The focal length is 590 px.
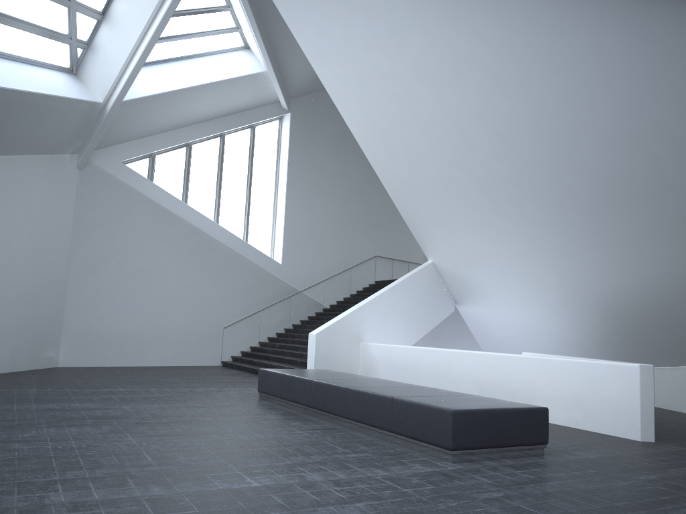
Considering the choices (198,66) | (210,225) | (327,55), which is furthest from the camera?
(210,225)

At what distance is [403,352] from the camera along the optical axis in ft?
45.5

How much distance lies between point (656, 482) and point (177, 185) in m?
17.1

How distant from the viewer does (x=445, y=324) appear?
26277mm

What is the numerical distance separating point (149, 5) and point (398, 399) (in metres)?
11.2

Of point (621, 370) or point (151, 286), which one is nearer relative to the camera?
point (621, 370)

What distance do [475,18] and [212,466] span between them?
7589mm

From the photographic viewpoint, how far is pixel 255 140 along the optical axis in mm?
22275

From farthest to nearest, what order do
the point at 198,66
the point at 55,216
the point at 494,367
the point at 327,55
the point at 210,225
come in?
1. the point at 210,225
2. the point at 198,66
3. the point at 55,216
4. the point at 327,55
5. the point at 494,367

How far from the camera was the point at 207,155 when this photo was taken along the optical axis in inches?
817

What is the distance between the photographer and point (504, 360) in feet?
36.0

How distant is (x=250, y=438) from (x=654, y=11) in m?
7.07

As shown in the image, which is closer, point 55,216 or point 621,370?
point 621,370

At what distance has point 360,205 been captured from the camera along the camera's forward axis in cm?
2528

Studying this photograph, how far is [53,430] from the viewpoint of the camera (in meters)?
7.20

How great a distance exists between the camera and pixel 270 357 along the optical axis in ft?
59.6

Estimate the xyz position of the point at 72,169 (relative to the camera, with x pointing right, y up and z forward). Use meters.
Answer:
(-7.58, 2.45, 16.66)

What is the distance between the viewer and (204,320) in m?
19.6

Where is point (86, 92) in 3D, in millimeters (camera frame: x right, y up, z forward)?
(-6528, 4179, 15095)

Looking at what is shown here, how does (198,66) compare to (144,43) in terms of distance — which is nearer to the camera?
(144,43)

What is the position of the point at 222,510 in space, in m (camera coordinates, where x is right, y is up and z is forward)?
(-0.89, -1.88, 4.40)

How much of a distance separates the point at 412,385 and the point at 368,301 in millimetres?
6843

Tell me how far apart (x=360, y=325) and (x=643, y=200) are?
791cm
